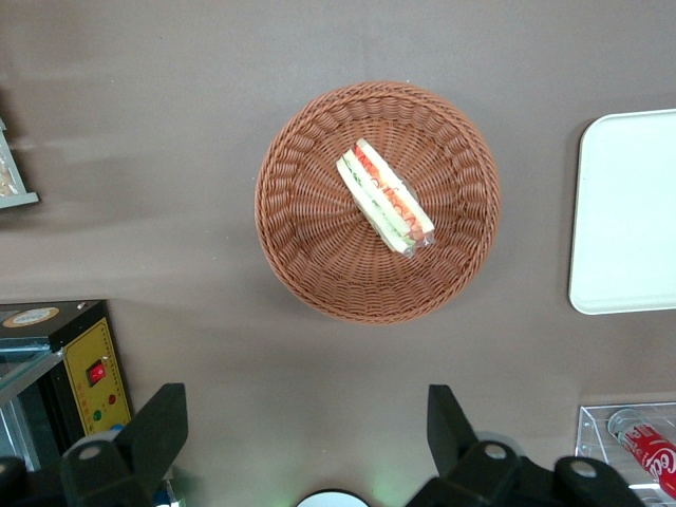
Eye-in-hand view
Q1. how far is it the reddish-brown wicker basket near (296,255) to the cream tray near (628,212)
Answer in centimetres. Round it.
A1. 44 centimetres

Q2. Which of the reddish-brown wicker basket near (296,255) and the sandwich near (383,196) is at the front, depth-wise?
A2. The sandwich

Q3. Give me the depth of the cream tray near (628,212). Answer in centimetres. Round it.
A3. 54 centimetres

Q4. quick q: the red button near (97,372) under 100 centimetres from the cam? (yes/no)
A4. Yes

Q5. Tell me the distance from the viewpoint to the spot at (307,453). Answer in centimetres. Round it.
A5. 66 centimetres

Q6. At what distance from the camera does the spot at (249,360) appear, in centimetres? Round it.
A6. 62 centimetres

